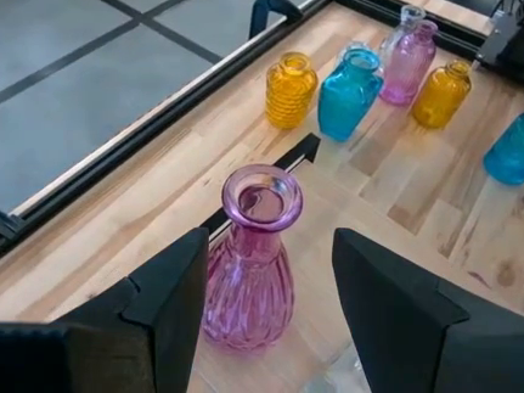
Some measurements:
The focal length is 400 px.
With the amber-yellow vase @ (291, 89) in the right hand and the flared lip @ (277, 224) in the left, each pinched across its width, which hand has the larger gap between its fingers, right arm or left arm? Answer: right arm
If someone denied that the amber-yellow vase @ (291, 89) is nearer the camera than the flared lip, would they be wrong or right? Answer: right
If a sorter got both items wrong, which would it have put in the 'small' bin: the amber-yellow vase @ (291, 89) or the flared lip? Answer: the amber-yellow vase
